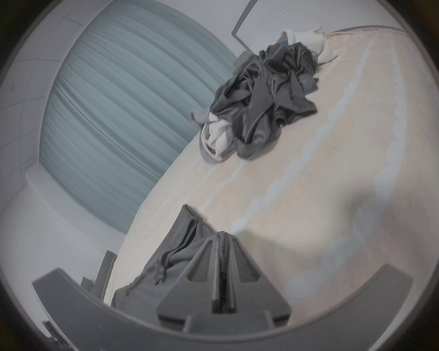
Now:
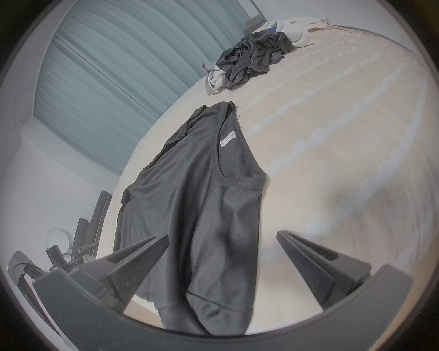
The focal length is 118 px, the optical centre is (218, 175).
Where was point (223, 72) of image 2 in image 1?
[227, 123]
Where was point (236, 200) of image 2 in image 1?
out of view
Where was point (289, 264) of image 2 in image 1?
out of view
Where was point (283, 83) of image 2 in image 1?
[397, 152]
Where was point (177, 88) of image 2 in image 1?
[176, 143]
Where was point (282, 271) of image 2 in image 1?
out of view
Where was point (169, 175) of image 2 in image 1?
out of view
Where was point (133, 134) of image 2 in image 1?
[135, 193]
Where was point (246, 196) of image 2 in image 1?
out of view
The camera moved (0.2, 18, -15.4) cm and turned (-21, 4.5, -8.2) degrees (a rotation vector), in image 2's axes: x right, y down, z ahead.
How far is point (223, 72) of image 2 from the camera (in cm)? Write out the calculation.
In image 1: (227, 123)
Lens distortion: too large to triangulate
Depth by eye ≈ 29.8 cm
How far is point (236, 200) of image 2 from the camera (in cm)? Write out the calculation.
In image 1: out of view, so can't triangulate
Depth by eye ≈ 12.9 cm
